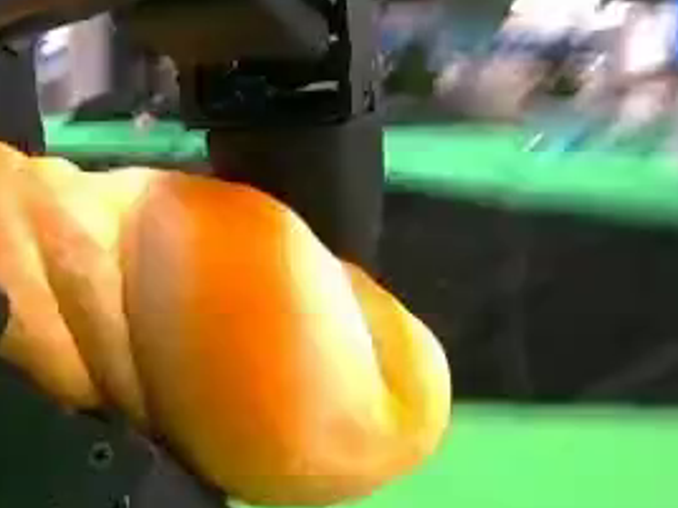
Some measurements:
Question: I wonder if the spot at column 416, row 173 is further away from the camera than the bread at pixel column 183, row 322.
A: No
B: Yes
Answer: B

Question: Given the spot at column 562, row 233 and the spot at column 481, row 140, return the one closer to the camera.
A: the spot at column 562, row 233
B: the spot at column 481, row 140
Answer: A

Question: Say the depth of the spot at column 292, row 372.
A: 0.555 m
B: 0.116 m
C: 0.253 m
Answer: B

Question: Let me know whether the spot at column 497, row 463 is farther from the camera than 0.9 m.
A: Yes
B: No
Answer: B

